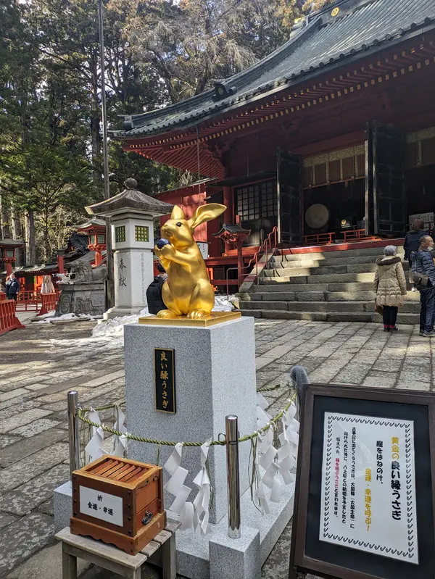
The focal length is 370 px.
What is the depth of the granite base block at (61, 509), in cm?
196.0
